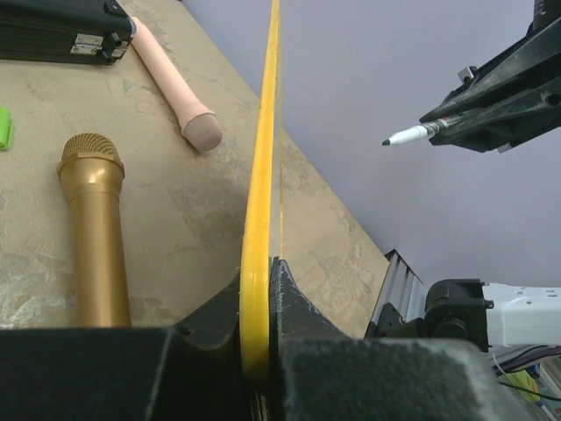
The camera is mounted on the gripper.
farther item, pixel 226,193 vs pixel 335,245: Pixel 335,245
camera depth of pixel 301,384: 3.5 centimeters
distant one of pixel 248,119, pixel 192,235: Pixel 248,119
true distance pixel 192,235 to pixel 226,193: 10.0 centimeters
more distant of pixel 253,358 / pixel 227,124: Pixel 227,124
